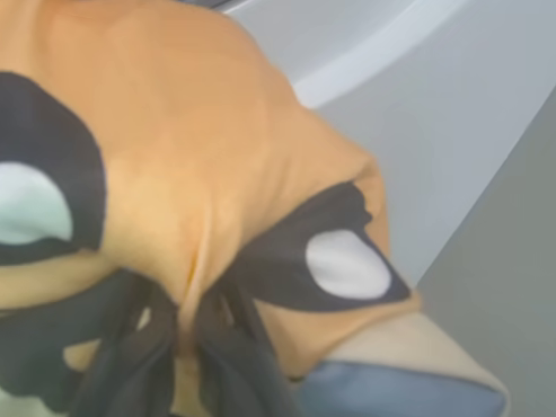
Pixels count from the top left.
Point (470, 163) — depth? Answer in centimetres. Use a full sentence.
The estimated depth of point (470, 163) from the camera is 40.1 cm.

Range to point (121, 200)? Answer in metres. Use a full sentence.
The distance from the camera to point (121, 200) is 0.082 m.

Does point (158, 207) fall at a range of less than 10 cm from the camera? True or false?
True

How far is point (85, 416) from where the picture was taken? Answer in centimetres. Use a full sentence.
Point (85, 416) has a depth from the camera of 6.4 cm.

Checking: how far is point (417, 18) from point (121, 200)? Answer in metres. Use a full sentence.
Point (121, 200) lies at a distance from point (417, 18) of about 0.266 m.

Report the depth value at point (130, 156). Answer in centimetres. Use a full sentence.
Along the camera's viewing axis, point (130, 156) is 8.3 cm out.

